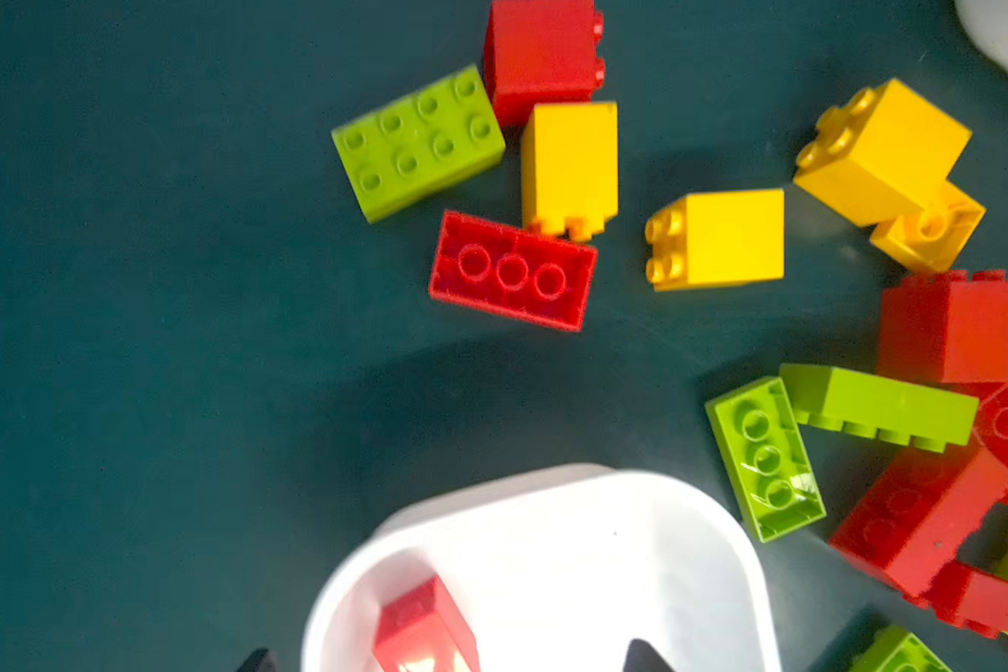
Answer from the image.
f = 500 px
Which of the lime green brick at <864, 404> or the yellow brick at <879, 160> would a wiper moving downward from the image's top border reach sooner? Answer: the yellow brick
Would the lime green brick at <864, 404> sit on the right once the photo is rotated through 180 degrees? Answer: no
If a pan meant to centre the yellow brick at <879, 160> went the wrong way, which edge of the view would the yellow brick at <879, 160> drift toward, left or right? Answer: right
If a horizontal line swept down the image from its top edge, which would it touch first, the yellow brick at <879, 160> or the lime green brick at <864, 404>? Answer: the yellow brick
